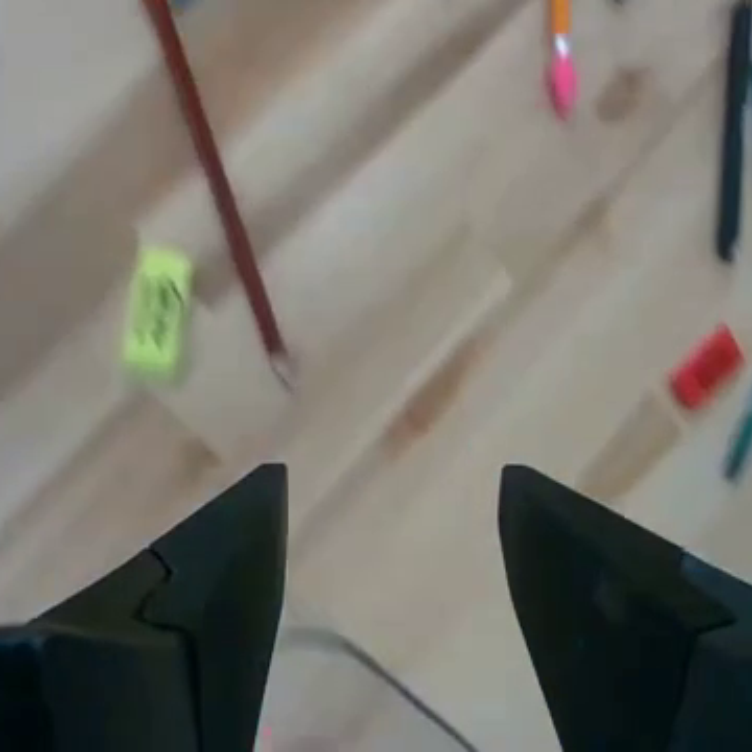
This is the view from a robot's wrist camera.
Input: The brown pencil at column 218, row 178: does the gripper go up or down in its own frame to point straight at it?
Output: Up
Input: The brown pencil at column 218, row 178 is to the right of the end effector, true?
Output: No
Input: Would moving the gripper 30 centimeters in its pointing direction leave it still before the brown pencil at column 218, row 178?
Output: No
